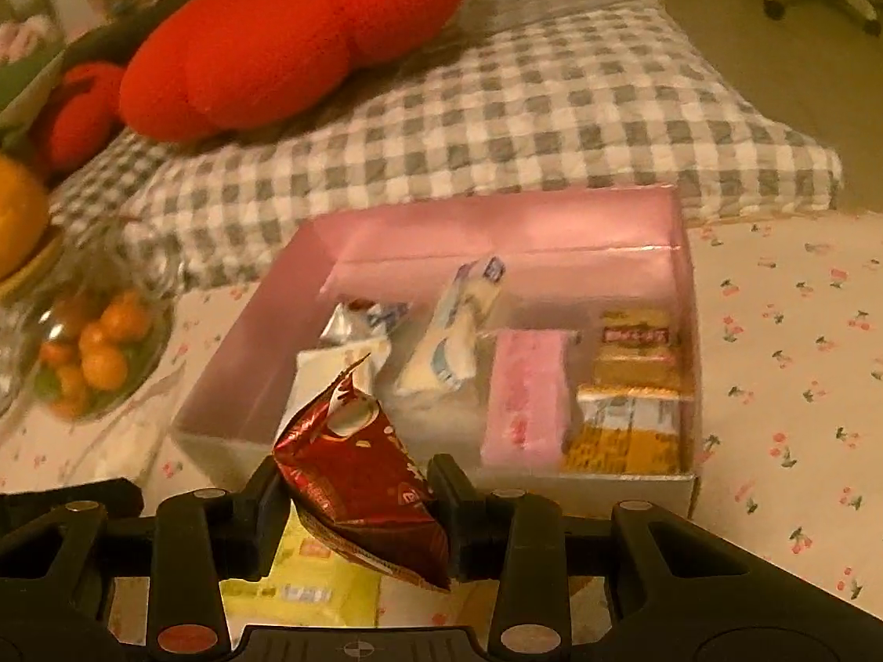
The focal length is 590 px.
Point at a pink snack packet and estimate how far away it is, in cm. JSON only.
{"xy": [530, 406], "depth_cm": 24.4}
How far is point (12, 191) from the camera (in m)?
0.340
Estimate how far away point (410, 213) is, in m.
0.383
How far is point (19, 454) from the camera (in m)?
0.424
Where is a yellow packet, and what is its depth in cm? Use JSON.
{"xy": [313, 587], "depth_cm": 23.9}
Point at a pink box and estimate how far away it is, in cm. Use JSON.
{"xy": [574, 247], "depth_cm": 35.0}
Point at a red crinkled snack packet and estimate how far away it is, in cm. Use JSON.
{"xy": [343, 463], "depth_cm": 12.5}
